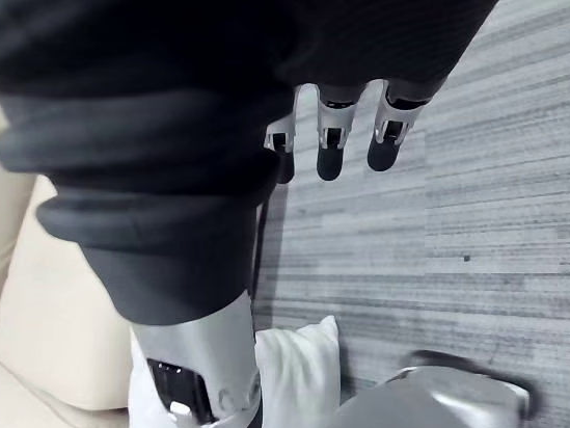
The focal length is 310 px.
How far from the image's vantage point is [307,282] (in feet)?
2.397

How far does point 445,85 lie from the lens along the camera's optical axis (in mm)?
703

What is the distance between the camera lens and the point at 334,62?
6.8 cm

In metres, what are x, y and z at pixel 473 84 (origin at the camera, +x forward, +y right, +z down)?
(0.668, 0.391, -0.266)

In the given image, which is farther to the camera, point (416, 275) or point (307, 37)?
point (416, 275)

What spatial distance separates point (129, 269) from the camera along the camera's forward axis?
0.204 feet

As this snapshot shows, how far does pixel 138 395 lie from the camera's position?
0.452m

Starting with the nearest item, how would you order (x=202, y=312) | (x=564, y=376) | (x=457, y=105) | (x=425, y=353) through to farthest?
(x=202, y=312)
(x=564, y=376)
(x=425, y=353)
(x=457, y=105)

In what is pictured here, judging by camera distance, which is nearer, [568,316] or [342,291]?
[568,316]

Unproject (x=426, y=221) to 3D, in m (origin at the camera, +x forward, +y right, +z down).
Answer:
(0.624, 0.281, 0.016)

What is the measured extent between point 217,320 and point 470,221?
0.621 meters

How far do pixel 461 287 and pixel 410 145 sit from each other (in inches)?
12.62

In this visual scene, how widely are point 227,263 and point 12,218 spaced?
107.8 cm

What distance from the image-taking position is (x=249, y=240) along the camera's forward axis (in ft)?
0.234

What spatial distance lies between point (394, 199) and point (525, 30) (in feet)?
1.367

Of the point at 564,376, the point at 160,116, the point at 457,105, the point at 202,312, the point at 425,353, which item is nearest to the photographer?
the point at 160,116

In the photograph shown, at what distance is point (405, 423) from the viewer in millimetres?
165

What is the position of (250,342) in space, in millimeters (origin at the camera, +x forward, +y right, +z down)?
(80, -9, 34)

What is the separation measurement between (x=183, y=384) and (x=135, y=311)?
0.022m

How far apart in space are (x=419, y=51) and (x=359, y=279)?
0.627m

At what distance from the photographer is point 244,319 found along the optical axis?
77mm

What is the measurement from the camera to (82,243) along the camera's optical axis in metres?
0.060

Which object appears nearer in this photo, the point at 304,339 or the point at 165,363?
the point at 165,363
